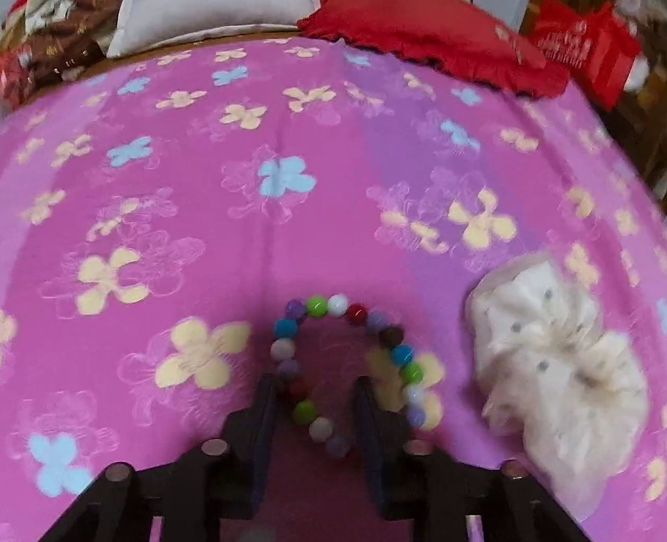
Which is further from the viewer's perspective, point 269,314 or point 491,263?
point 491,263

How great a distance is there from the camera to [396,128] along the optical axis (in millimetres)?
232

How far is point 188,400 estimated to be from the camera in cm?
11.5

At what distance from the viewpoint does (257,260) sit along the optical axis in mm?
155

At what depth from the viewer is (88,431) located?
0.099 metres

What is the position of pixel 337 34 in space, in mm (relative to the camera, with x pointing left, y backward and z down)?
(-12, -347, -315)

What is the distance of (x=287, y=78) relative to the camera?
0.878 ft

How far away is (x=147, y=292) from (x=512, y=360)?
6.43 inches

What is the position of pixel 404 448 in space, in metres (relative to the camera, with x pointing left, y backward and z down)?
(-0.019, -0.072, 0.044)

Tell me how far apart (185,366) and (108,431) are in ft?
0.158

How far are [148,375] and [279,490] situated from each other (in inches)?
2.91

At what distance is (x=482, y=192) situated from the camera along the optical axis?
0.662ft

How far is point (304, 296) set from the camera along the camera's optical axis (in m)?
0.146

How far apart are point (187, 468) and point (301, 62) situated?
0.357m

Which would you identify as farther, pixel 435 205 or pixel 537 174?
pixel 537 174

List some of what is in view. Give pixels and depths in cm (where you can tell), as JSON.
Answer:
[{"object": "multicoloured bead bracelet", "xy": [342, 362]}, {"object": "white fluffy scrunchie", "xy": [563, 368], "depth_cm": 9.5}, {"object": "red cushion", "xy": [426, 31]}]

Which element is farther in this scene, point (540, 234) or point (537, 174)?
point (537, 174)

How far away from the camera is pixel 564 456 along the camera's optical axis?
0.266 ft
